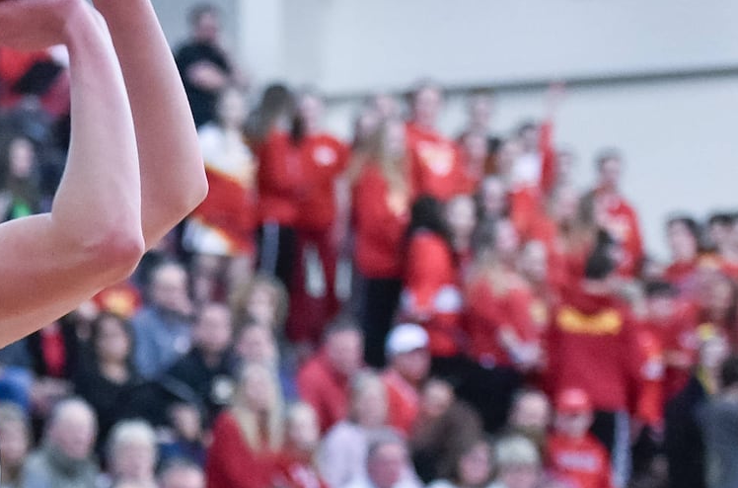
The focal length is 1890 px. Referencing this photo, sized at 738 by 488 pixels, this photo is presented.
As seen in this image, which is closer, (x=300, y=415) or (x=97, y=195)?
(x=97, y=195)

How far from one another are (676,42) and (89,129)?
16834 millimetres

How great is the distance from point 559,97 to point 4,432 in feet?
38.4

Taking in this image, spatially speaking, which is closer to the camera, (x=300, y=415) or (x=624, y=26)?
(x=300, y=415)

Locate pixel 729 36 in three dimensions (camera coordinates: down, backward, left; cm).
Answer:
(-203, -1873, -351)

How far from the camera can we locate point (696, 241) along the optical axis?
14.5 meters

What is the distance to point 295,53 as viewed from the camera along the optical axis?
19800 millimetres

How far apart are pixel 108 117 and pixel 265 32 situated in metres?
17.0

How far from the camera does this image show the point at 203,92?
1393 cm

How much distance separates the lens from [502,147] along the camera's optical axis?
14558 mm

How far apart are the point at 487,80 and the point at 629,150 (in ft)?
5.47

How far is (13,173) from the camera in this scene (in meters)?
11.1

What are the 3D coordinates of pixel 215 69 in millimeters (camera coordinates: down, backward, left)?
(-1307, -14153, 1150)

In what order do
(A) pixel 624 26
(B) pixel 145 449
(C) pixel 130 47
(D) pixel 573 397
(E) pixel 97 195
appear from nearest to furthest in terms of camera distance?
(E) pixel 97 195, (C) pixel 130 47, (B) pixel 145 449, (D) pixel 573 397, (A) pixel 624 26

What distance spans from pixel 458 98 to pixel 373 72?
0.99m

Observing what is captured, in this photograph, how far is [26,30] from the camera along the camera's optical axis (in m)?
2.76

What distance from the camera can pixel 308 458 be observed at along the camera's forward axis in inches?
399

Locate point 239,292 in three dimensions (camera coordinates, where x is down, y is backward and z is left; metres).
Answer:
(0.30, -11.45, 0.79)

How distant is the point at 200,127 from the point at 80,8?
10692mm

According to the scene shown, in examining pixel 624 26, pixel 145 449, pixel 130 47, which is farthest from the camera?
pixel 624 26

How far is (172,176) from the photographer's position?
10.5 feet

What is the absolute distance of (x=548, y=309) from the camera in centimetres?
1264
